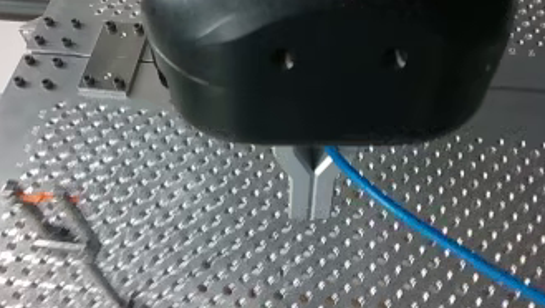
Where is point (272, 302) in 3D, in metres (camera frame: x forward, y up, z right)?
(0.380, -0.114, 0.000)

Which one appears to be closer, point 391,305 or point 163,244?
point 391,305

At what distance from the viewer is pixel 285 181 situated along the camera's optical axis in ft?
1.454

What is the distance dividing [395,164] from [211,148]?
0.552ft

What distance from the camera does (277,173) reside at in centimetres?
44.9

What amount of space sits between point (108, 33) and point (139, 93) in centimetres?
9.2

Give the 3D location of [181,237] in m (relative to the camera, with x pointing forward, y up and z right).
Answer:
(0.412, -0.069, -0.075)

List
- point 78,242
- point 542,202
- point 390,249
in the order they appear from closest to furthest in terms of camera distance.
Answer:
point 78,242, point 390,249, point 542,202

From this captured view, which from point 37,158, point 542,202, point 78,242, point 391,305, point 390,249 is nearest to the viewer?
point 78,242

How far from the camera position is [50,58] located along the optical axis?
1.747ft

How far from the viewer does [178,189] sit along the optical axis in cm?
43.9

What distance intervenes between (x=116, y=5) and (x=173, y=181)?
0.251m

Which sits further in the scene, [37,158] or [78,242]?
[37,158]

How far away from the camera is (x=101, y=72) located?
0.515m

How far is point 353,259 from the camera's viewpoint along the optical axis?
40.1 cm

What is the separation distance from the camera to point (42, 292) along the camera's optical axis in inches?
15.17

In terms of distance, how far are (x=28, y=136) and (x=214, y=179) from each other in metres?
0.182

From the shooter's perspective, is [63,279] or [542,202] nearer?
[63,279]

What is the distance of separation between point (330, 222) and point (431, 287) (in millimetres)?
94

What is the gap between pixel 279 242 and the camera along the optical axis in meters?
0.409

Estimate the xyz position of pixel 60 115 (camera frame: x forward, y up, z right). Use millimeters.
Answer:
(487, 37, -203)

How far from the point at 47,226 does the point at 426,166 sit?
0.318 meters

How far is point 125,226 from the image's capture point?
418 millimetres
